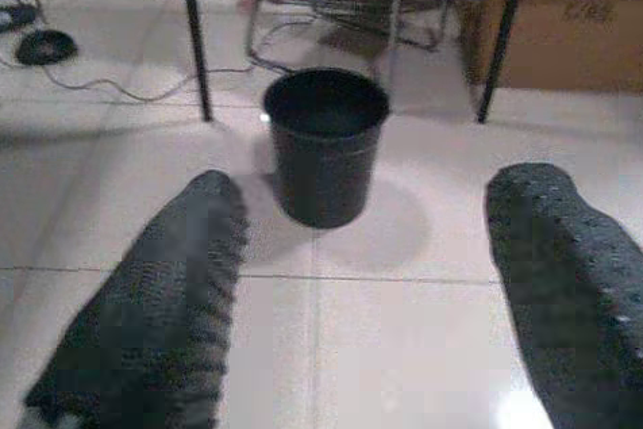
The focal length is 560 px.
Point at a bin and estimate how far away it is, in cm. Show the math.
Location: (324, 146)
Opposite edges: (272, 134), (374, 160)
Apparent size = sqrt((374 - 272)^2 + (160 - 134)^2) = 105 px
True size: about 19.8 cm
Depth = focal length * true size / apparent size = 560 * 19.8 / 105 = 105.6 cm
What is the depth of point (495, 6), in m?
1.406
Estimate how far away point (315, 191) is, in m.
1.058
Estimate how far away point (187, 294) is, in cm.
6.8
